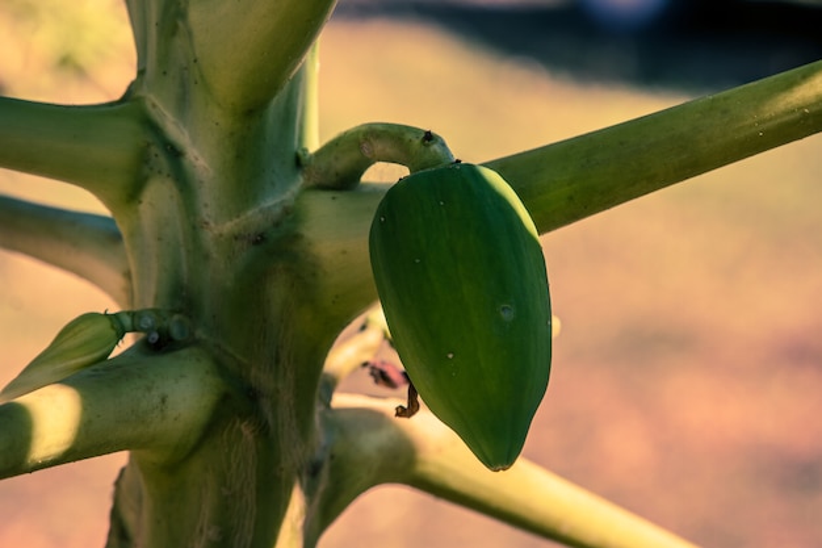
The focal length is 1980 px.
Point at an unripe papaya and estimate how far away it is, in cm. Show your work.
Location: (466, 302)
Opposite edges: (435, 168), (506, 465)
Size in pixels = sqrt((506 - 435)^2 + (465 - 168)^2) = 305 px
Actual size: about 10.3 cm
Depth = focal length * actual size / size in pixels = 1980 * 10.3 / 305 = 66.9 cm
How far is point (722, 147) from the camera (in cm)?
74.3
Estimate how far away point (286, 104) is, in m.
0.820
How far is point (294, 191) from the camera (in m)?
0.809
